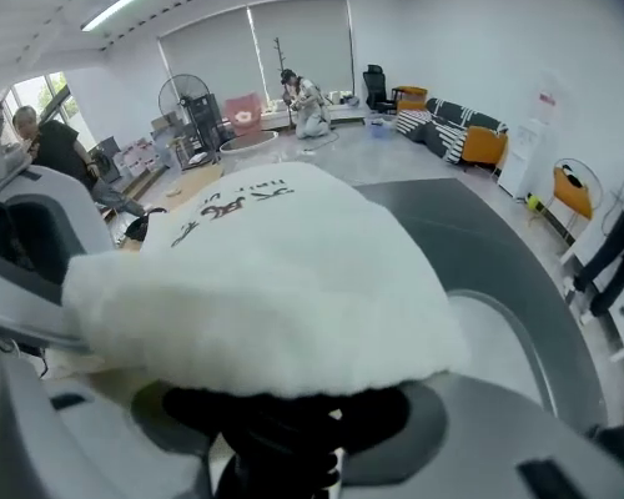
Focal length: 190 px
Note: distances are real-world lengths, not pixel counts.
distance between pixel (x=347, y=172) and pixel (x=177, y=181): 1.57 m
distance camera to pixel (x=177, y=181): 1.16 m
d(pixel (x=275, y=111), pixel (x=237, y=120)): 0.81 m
